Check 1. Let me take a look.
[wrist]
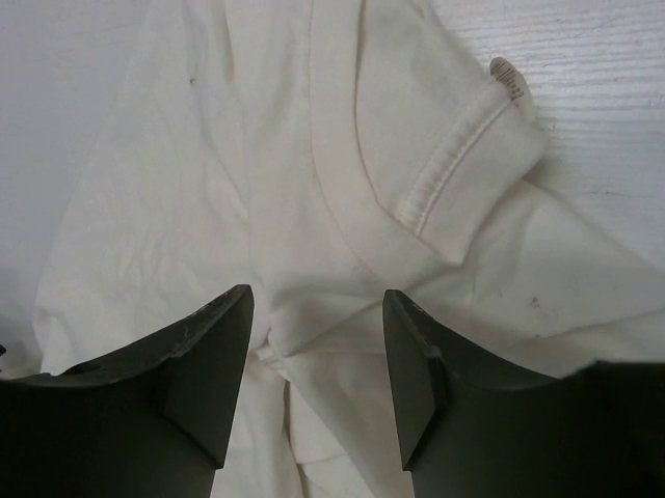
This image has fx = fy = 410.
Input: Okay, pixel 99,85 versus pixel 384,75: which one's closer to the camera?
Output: pixel 384,75
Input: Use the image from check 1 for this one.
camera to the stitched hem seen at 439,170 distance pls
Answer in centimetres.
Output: 14.6
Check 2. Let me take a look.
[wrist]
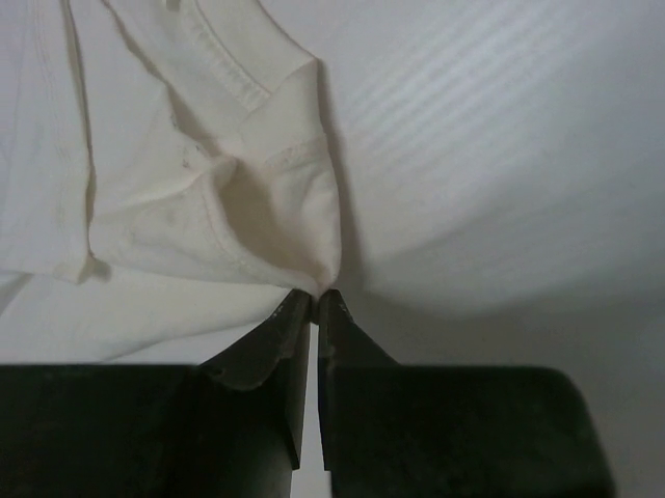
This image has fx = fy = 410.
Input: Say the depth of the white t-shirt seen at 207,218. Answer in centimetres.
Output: 17.4
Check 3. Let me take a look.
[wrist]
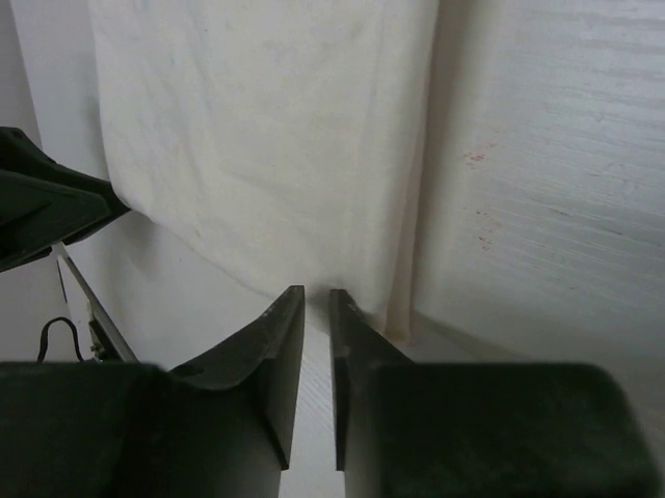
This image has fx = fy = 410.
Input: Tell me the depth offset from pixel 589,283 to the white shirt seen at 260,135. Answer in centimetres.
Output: 7.7
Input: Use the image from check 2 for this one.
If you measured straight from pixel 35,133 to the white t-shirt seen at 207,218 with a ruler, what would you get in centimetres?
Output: 15.9
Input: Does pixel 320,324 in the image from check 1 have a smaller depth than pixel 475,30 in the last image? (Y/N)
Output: N
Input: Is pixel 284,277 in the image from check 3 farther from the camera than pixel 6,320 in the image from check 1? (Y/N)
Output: N
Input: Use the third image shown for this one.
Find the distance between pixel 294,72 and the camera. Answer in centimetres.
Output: 14.6
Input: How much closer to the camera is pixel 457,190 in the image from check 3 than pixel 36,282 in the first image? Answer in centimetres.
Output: 27.5
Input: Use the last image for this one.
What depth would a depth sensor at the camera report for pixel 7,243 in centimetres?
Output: 27.8
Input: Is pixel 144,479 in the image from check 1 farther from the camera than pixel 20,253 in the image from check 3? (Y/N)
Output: N
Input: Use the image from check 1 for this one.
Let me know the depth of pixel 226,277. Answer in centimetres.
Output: 25.0
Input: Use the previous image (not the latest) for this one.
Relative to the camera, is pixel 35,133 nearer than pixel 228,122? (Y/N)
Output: N
